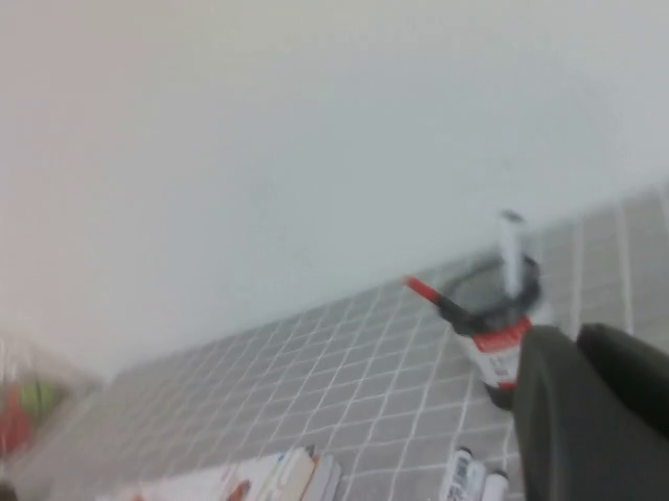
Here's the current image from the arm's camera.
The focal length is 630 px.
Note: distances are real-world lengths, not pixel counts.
Tell me how far it is between pixel (560, 309) and pixel (293, 309). Roughly is fine. about 0.50 m
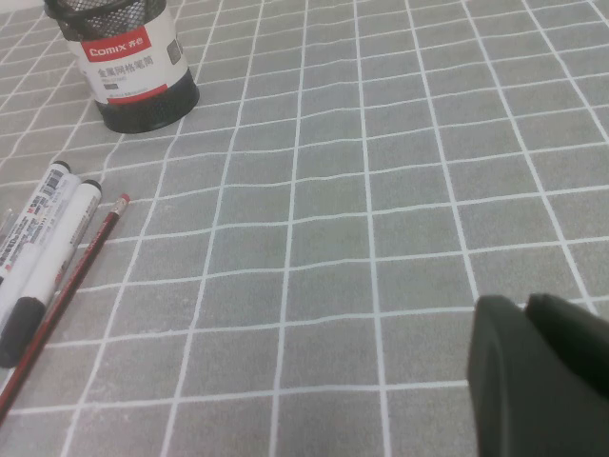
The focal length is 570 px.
Tell me how far it is between pixel (165, 89) and the holder at (133, 68). Roughly is fine. about 0.03 m
